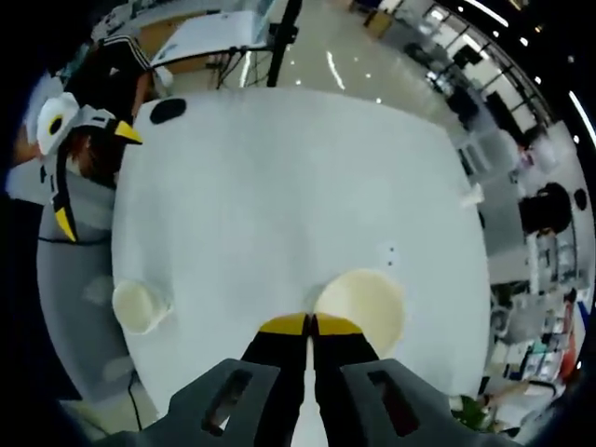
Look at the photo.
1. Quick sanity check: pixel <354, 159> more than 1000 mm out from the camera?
nope
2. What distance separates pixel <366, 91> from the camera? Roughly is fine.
1888 mm.
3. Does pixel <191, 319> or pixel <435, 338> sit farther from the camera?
Pixel <435, 338> is the farther one.
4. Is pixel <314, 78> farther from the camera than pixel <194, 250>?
yep
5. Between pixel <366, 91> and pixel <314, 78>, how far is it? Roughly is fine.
It comes to 662 mm.
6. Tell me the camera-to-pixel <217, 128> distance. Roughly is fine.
Around 368 mm.
